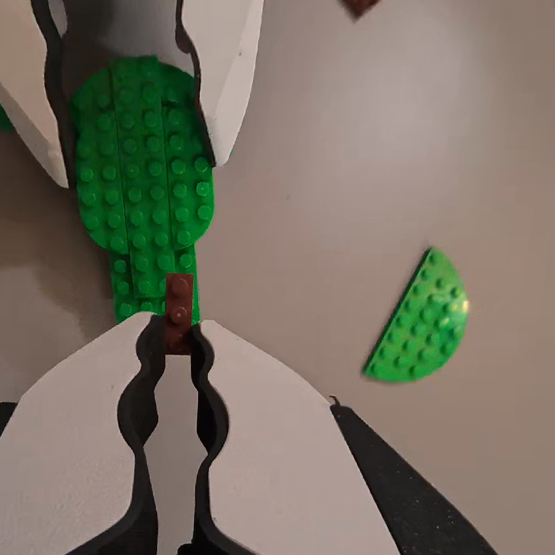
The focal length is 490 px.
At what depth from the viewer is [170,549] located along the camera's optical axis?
18.1cm

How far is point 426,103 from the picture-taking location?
25.7 cm

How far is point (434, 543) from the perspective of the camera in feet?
0.229

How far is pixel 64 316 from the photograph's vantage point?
18.7 centimetres

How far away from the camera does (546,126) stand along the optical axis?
0.898 feet

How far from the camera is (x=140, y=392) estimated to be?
92mm

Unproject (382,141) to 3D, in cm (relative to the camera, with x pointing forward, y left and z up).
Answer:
(24.6, -4.1, 5.6)

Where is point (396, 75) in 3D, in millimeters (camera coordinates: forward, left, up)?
(255, -47, 86)

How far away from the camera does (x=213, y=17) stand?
0.497 ft

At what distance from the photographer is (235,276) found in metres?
0.213

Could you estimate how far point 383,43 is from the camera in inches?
10.05
